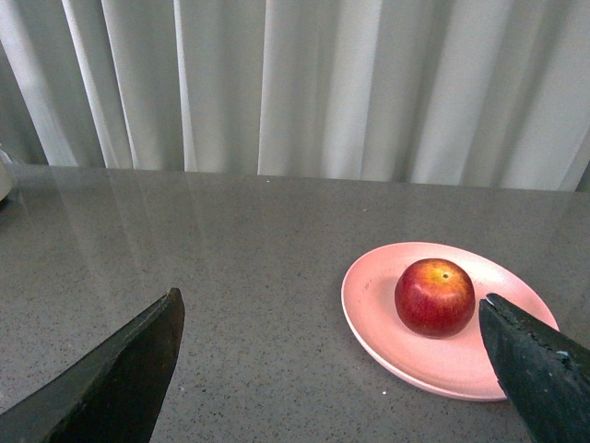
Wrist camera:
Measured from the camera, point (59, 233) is 57.1 cm away.
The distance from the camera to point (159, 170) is 78.7 cm.
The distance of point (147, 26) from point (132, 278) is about 43.7 cm.
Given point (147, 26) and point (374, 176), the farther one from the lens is point (374, 176).
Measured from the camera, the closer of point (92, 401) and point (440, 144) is point (92, 401).
